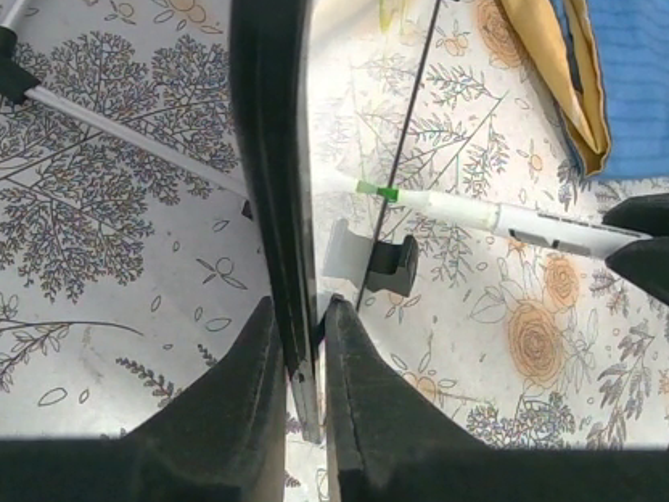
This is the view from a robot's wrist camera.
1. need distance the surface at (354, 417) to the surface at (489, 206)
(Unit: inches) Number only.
5
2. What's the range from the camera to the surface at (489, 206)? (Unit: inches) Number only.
8
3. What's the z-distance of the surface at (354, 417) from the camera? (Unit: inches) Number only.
3
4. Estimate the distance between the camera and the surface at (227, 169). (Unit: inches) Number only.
10
